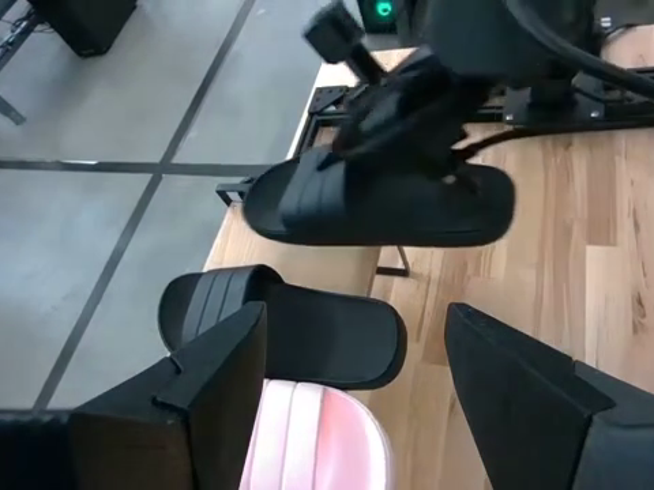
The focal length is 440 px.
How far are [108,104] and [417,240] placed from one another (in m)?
2.898

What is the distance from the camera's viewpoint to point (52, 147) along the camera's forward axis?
2.689 meters

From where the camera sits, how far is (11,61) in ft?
11.368

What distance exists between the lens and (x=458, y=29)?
277 millimetres

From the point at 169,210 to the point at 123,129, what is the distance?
0.813m

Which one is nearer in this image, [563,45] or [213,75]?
[563,45]

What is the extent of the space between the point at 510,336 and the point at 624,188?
591 millimetres

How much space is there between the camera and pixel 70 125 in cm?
275.1

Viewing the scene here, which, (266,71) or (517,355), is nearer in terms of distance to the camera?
(517,355)

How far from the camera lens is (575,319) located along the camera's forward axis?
1.637ft

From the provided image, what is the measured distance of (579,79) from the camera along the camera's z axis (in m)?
0.616

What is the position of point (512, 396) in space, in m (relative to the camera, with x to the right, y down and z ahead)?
(0.033, 0.027, 0.077)

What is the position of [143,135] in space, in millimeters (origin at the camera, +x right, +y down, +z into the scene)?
(-1032, -616, 2468)

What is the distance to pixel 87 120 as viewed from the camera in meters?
2.720

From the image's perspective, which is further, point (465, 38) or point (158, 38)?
point (158, 38)

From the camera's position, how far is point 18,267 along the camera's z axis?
2219mm

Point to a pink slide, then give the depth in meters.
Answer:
(315, 436), 0.323 meters

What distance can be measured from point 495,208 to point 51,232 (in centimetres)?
247.4
